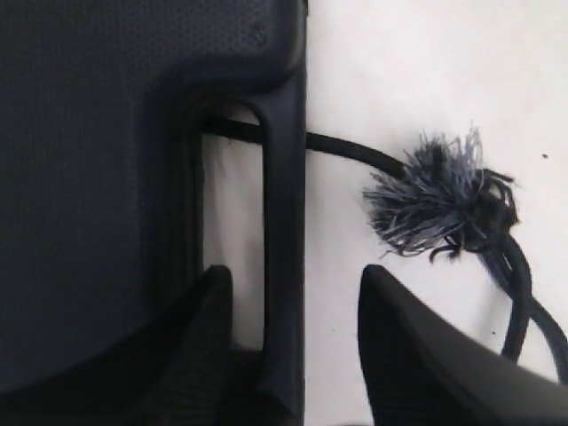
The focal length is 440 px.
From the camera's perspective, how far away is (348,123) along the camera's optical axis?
0.182 meters

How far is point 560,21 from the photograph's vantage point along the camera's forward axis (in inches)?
6.99

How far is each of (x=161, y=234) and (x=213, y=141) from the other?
0.207ft

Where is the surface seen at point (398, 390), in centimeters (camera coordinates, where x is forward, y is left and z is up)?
(8.5, -2.2, -3.8)

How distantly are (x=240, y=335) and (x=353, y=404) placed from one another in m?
0.061

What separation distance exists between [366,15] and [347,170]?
6.2 centimetres

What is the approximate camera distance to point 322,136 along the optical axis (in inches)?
7.00

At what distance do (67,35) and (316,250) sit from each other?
0.398 feet

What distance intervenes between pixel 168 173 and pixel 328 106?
8.2 centimetres

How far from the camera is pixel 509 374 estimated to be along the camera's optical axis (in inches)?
2.68

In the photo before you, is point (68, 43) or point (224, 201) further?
point (224, 201)

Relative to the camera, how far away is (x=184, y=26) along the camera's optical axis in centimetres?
11.5

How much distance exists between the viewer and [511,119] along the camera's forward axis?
0.182m

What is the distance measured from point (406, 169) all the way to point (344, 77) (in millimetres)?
46

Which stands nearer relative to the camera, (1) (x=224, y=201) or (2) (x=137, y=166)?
(2) (x=137, y=166)

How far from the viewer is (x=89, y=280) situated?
0.418 feet

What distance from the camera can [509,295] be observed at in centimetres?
18.9

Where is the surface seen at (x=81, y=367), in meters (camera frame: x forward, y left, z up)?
(0.067, 0.030, -0.026)

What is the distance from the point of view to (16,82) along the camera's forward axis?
0.120 metres

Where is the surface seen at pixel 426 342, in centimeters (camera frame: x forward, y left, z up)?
(7.8, -2.5, -2.6)

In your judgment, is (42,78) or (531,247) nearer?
(42,78)
